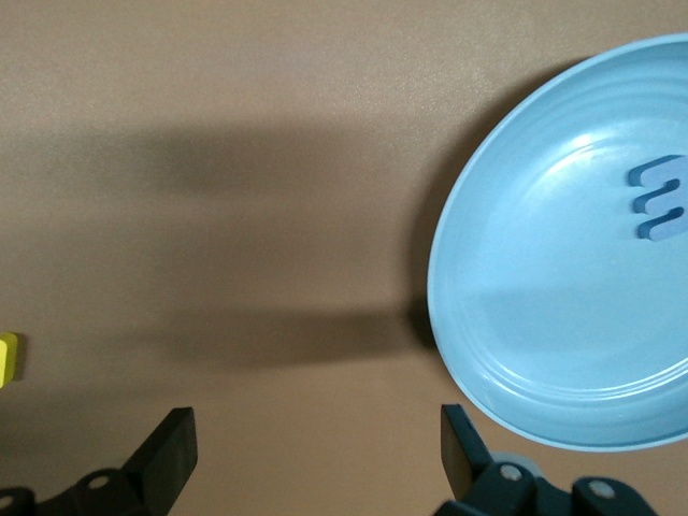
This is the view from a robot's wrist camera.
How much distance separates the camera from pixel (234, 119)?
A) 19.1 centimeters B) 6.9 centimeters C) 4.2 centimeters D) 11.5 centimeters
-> A
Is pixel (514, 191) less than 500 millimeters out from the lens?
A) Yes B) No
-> A
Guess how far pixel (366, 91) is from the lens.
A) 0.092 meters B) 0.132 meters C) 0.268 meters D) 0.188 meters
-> D
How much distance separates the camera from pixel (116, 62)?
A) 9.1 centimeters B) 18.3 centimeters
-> B
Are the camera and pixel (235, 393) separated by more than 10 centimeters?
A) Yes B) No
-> A
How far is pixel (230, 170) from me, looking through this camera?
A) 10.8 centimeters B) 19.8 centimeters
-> B
